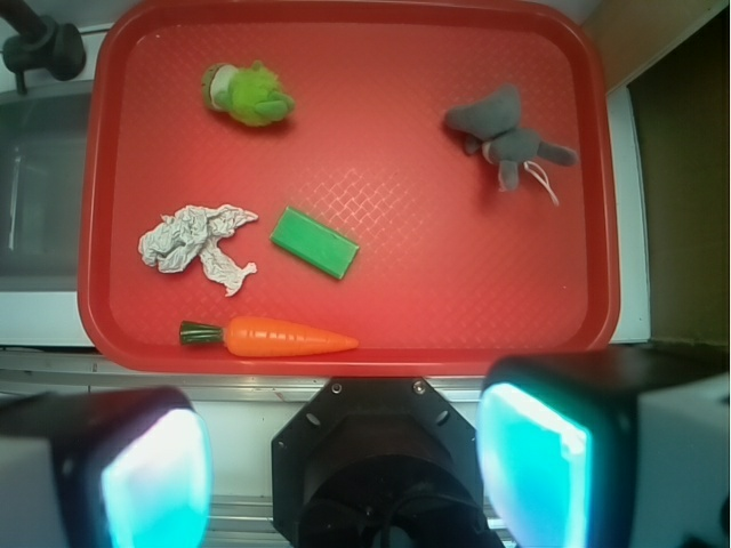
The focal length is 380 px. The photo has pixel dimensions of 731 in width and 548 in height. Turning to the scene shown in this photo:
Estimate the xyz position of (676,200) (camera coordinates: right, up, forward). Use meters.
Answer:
(0.265, 0.064, 0.280)

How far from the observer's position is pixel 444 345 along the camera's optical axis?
0.288 meters

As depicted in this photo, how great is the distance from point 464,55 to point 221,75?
7.70 inches

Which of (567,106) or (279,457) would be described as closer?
(279,457)

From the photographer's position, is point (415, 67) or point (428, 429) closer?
point (428, 429)

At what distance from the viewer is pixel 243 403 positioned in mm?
282

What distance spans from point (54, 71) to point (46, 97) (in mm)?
24

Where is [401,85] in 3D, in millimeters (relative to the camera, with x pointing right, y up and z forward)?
(44, 157, 300)

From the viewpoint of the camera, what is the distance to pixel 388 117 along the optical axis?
298 millimetres

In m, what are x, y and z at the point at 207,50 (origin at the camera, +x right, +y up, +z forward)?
(-0.115, 0.188, 0.298)

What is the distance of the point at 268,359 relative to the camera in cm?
27.2

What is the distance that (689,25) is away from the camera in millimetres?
210

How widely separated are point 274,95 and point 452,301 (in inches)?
7.95

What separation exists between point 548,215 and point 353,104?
0.589ft

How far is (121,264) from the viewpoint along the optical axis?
0.286 m

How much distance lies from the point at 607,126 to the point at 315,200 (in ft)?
0.806

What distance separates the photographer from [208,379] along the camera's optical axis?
0.280 m

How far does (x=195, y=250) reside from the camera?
27.1cm

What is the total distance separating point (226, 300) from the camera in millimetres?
285

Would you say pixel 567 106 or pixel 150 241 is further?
pixel 567 106

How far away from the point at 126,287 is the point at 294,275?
0.130m
